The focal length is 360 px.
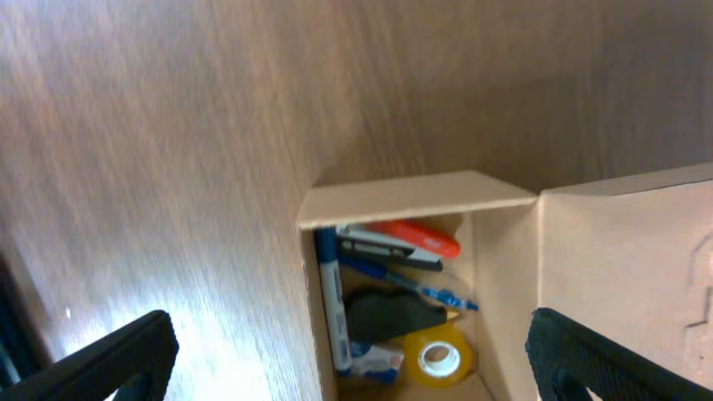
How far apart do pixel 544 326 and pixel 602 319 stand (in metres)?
0.175

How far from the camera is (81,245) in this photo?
0.293m

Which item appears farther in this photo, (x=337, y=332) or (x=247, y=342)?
(x=247, y=342)

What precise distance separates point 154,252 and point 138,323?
0.244 meters

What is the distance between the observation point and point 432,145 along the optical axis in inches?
11.36

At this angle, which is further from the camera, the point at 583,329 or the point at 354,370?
the point at 354,370

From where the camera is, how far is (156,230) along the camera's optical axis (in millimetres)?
293

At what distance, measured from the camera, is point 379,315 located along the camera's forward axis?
300 millimetres

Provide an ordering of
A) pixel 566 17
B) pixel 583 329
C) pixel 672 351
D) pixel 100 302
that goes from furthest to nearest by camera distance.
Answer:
pixel 100 302 → pixel 566 17 → pixel 672 351 → pixel 583 329

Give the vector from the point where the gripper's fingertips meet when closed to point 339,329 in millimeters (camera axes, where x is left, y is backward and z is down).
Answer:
(13, -187, 66)

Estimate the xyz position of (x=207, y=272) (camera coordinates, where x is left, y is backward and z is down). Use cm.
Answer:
(12.5, -30.2, 5.9)

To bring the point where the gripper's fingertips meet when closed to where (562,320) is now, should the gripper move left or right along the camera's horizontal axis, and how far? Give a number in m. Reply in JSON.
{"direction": "right", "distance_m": 0.049}

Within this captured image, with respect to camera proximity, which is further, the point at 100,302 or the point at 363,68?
the point at 100,302

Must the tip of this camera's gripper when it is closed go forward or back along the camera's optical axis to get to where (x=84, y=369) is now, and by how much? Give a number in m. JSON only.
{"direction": "back", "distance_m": 0.031}

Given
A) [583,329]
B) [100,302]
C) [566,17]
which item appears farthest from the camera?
[100,302]

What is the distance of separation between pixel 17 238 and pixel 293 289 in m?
0.225

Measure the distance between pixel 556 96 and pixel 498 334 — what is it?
0.193m

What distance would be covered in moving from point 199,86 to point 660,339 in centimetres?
36.7

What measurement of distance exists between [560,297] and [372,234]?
0.133 metres

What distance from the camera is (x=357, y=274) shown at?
30.4 cm

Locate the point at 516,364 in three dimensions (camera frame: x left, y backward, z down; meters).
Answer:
(-0.110, -0.248, 0.113)

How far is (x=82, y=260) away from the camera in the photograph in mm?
295

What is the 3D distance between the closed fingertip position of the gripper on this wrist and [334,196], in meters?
0.160

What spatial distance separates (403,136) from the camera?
0.286 metres

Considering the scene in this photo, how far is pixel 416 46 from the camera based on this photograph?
272 mm

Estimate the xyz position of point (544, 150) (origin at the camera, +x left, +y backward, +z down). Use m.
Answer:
(-0.152, -0.294, -0.041)

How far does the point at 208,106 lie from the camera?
0.275m
